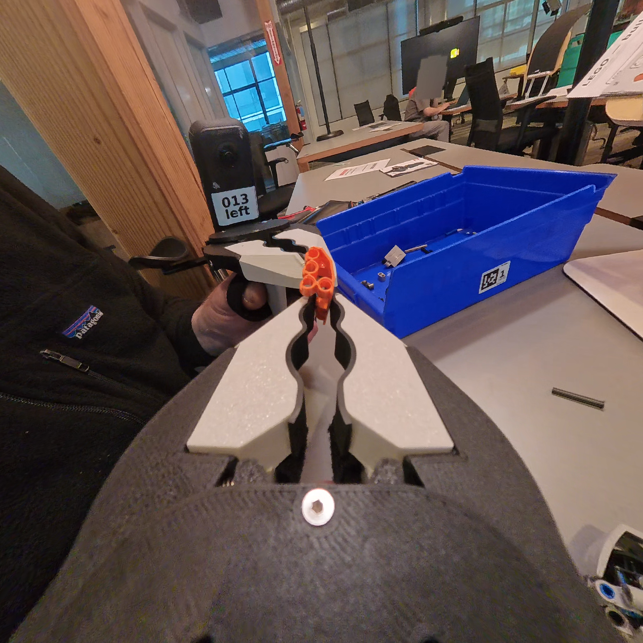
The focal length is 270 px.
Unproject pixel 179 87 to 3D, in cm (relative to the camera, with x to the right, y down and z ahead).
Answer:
(-189.9, -312.1, 360.4)

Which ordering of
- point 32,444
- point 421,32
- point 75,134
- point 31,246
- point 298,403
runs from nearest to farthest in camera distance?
point 298,403, point 32,444, point 31,246, point 75,134, point 421,32

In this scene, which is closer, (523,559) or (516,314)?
(523,559)

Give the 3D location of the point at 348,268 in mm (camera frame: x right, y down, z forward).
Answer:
(46, -90, 462)

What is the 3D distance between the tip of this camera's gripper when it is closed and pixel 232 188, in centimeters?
15.0

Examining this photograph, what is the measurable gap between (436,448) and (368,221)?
420mm

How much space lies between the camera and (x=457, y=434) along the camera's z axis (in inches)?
2.62

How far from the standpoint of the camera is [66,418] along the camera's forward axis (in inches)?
7.61

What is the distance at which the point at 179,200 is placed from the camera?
54.9cm

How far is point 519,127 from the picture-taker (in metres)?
2.033

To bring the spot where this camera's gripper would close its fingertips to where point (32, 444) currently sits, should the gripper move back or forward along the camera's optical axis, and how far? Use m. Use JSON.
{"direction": "forward", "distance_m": 0.021}

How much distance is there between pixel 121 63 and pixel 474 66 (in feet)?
8.229

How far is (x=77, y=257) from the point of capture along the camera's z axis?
256 millimetres

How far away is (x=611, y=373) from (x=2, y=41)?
0.871 meters

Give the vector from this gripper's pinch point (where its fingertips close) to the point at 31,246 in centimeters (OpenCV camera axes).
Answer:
(-23.9, -4.7, 7.0)

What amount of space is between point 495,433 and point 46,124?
0.742 m

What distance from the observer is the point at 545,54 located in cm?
207.6

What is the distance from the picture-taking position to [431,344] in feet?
0.995

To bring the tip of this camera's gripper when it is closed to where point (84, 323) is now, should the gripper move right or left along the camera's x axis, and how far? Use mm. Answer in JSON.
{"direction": "left", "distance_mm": 209}

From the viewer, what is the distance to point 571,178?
322 millimetres

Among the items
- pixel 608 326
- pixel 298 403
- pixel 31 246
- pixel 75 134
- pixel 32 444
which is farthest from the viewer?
pixel 75 134

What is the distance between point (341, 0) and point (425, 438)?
24.522 ft

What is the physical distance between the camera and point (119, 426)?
21.8cm

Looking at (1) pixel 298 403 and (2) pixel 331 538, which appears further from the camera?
(1) pixel 298 403

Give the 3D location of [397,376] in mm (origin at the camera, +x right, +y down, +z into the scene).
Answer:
(23, 17, 83)

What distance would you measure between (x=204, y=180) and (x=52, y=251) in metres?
0.152

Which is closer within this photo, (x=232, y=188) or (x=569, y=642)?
(x=569, y=642)
